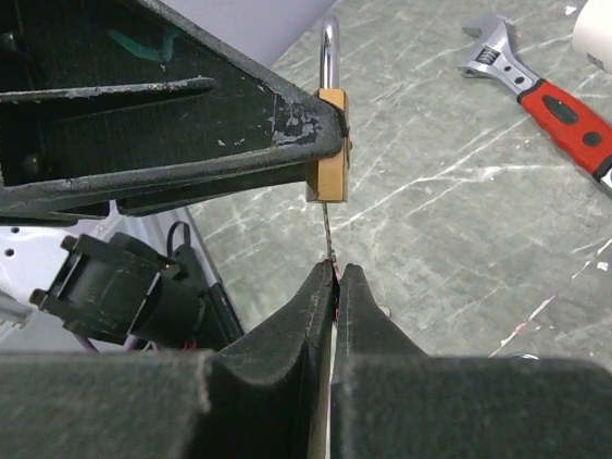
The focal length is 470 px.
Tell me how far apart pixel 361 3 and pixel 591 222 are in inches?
17.26

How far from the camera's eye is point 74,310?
1.294ft

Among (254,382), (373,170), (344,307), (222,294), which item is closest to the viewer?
(254,382)

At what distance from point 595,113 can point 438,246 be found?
6.40 inches

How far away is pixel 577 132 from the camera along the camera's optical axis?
1.105ft

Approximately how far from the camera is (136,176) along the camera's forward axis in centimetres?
11.6

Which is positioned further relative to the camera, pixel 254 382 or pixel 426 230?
pixel 426 230

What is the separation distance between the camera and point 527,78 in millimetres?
390

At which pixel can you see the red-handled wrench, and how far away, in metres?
(554, 112), 0.354 metres

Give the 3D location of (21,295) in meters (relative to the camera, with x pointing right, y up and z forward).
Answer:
(-0.217, -0.050, 0.386)

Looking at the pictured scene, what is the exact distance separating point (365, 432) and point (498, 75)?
44.6 cm

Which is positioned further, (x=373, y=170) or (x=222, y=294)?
(x=222, y=294)

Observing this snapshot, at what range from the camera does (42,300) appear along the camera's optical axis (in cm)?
38.8

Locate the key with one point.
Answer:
[328, 232]

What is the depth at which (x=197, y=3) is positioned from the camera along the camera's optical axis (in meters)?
0.606

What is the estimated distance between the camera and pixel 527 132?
38.0cm

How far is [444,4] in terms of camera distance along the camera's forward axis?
51.5 cm

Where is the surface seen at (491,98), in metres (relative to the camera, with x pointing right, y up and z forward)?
(0.172, 0.122, 0.418)

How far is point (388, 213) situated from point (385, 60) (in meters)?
0.208
